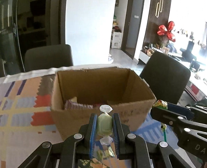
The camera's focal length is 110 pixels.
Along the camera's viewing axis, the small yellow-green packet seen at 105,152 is 9.2 inches out.
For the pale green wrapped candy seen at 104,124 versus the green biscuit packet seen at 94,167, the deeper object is the green biscuit packet.
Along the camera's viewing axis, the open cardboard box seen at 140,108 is 8.7 inches out.
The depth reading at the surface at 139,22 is 89.4 inches.
